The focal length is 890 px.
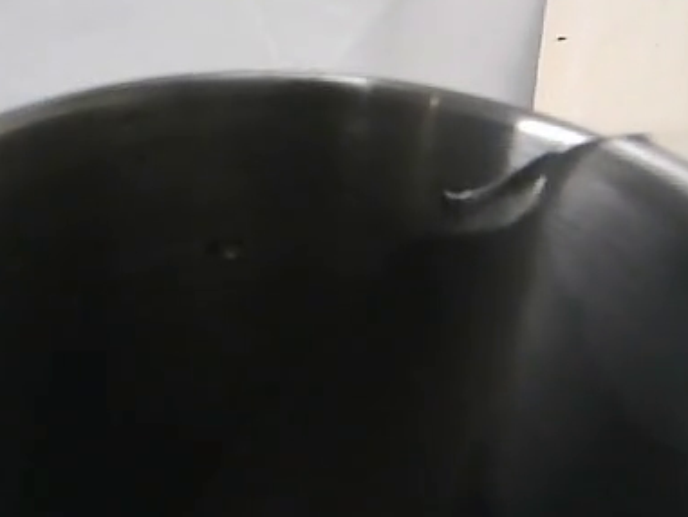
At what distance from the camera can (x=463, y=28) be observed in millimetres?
598

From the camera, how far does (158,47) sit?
474 millimetres

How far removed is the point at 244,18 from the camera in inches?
20.03

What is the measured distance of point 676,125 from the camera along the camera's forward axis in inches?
18.15

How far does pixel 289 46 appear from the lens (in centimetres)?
51.9

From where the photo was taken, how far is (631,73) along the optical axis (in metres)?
0.513

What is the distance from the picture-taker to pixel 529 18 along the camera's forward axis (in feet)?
2.084

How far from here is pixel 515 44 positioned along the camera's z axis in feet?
2.026

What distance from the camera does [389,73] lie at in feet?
1.804
